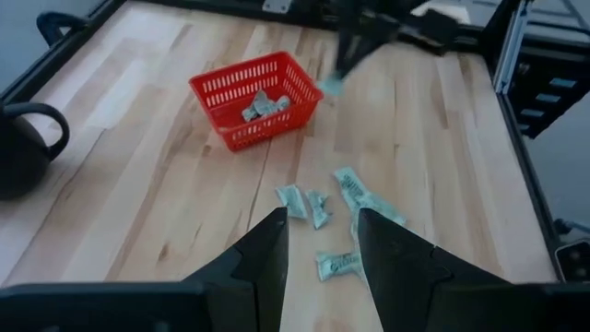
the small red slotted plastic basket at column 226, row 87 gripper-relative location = 5 inches to the left, 1 inch up, 14 inches forward
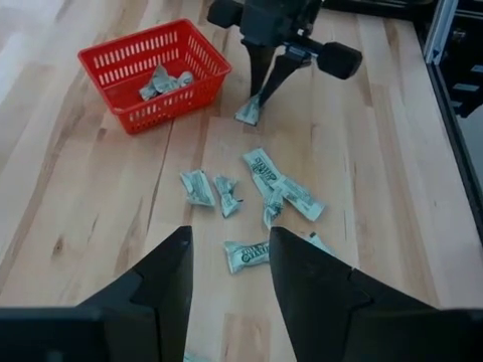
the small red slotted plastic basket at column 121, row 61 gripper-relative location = 5 inches to the left, 2 inches up, 14 inches forward
